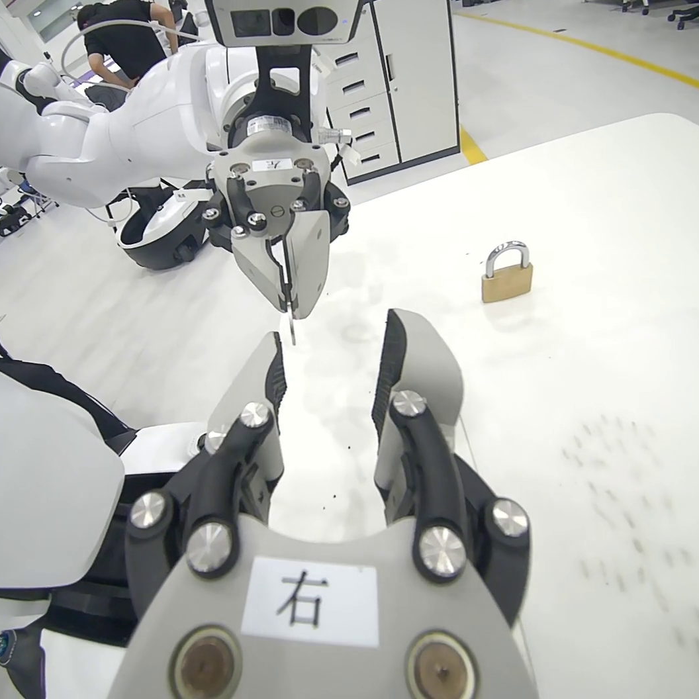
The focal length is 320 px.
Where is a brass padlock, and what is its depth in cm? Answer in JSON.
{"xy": [506, 282], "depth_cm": 29.3}
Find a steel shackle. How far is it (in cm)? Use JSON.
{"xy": [512, 243], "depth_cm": 26.9}
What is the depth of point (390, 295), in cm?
37.2
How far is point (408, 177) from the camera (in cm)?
208.3
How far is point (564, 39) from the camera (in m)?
2.879
